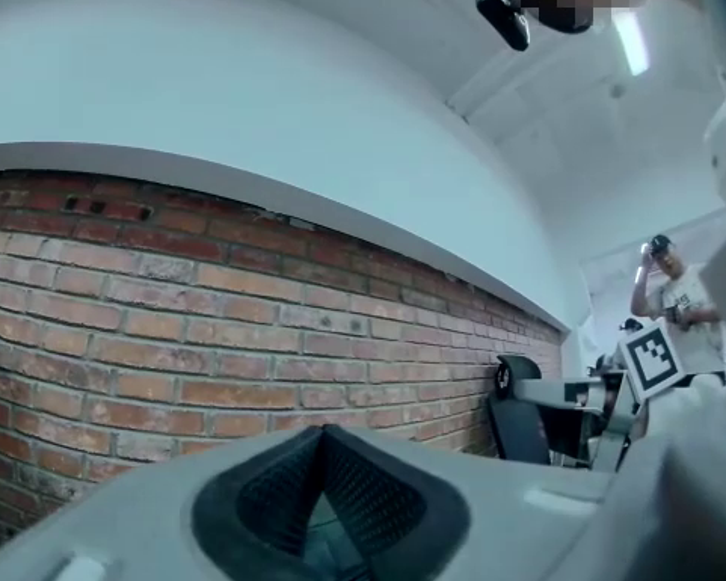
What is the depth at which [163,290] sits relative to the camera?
13.23 inches

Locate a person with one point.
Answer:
(669, 298)

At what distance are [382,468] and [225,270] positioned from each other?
471mm

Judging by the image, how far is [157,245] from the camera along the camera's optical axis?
1.142ft

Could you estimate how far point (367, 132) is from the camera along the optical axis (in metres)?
0.637

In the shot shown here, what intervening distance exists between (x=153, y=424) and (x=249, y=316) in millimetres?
284

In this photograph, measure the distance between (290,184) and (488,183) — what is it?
1229 mm

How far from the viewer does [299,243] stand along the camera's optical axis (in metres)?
0.542

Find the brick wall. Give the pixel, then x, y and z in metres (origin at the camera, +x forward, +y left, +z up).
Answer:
[145,343], at (0.291, 0.389, -0.087)

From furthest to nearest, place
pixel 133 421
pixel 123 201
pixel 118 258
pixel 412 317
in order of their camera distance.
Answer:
1. pixel 412 317
2. pixel 123 201
3. pixel 118 258
4. pixel 133 421

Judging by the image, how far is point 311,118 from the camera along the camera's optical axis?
0.515m

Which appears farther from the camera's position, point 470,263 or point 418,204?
point 470,263

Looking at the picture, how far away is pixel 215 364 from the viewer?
0.356 metres

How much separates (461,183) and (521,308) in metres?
0.769

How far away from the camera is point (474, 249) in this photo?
78.7 cm

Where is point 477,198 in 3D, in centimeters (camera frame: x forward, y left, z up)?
(99.1, -52.5, 42.1)

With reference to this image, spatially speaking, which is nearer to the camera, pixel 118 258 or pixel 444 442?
pixel 118 258

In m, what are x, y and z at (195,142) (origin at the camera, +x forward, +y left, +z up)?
(0.318, 0.293, 0.287)

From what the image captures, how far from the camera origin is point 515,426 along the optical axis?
0.715m
